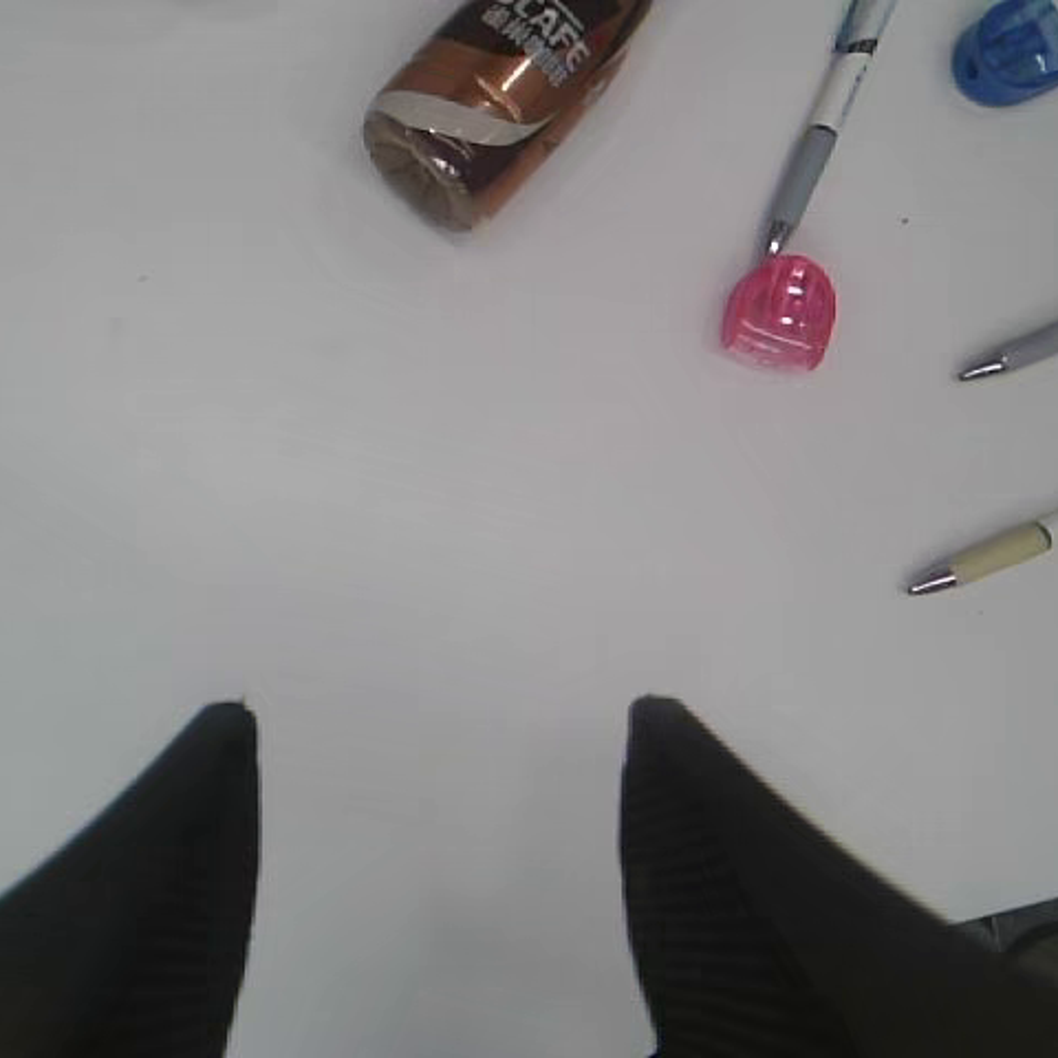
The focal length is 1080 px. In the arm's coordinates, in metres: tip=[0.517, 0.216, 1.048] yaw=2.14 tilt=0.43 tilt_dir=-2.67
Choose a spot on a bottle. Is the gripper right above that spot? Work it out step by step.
Bottle: pixel (490, 98)
Going straight down, the gripper lands at: (394, 625)
Error right in the image ≈ 0.029 m
Error up in the image ≈ 0.176 m
Image right, in the arm's axes = (cos(yaw), sin(yaw)) = (cos(2.14), sin(2.14)) = (-0.539, 0.842)
Image up, in the arm's axes = (-sin(yaw), cos(yaw)) = (-0.842, -0.539)
Move = error right * image right + error up * image up = 0.029 * (-0.539, 0.842) + 0.176 * (-0.842, -0.539) = (-0.164, -0.070) m
Target = tip + move = (0.517, 0.216) + (-0.164, -0.070) = (0.353, 0.146) m
Length of the move = sqrt((-0.164)^2 + (-0.070)^2) = 0.178 m
Lined up (within 0.02 m)? 0.178 >= 0.02, so no
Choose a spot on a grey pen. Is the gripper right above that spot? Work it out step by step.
Grey pen: pixel (799, 177)
Going straight down, the gripper lands at: (394, 625)
Error right in the image ≈ 0.150 m
Error up in the image ≈ 0.170 m
Image right, in the arm's axes = (cos(yaw), sin(yaw)) = (cos(2.14), sin(2.14)) = (-0.539, 0.842)
Image up, in the arm's axes = (-sin(yaw), cos(yaw)) = (-0.842, -0.539)
Move = error right * image right + error up * image up = 0.150 * (-0.539, 0.842) + 0.170 * (-0.842, -0.539) = (-0.224, 0.035) m
Target = tip + move = (0.517, 0.216) + (-0.224, 0.035) = (0.293, 0.251) m
Length of the move = sqrt((-0.224)^2 + 0.035^2) = 0.227 m
Lined up (within 0.02 m)? 0.227 >= 0.02, so no
